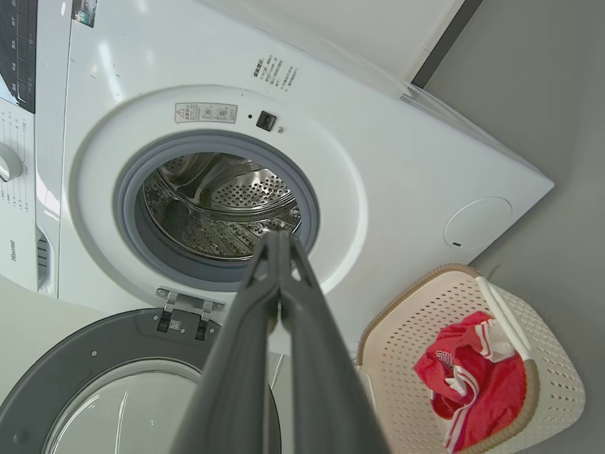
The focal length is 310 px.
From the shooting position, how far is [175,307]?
611 mm

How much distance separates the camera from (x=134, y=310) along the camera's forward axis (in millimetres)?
620

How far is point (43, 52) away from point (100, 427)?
0.542 meters

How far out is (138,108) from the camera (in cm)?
38.9

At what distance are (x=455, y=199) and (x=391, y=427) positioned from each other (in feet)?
1.283

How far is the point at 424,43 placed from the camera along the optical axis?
90.0 cm

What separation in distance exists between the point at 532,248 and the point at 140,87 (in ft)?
2.113

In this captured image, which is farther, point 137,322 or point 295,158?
point 137,322

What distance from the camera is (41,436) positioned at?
43.1 cm

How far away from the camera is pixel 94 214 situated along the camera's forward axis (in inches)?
19.19

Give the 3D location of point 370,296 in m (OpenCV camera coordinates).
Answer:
(0.133, 0.138, 0.645)

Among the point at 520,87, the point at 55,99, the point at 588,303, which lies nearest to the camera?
the point at 55,99

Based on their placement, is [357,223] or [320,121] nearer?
[320,121]

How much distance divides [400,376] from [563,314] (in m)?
0.291

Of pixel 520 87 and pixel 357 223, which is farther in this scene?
pixel 520 87

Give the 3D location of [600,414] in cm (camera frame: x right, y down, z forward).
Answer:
(37.5, 23.6, 40.5)

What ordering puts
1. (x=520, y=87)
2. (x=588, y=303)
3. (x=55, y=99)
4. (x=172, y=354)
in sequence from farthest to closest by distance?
(x=520, y=87)
(x=172, y=354)
(x=588, y=303)
(x=55, y=99)

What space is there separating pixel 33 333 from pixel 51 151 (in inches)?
49.10

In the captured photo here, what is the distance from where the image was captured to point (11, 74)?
342 millimetres

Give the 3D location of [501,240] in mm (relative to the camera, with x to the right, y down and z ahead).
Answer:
(363, 25, 604)

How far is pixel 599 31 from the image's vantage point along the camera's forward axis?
54.9 cm

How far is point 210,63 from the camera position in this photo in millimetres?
352

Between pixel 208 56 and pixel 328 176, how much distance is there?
0.765 ft
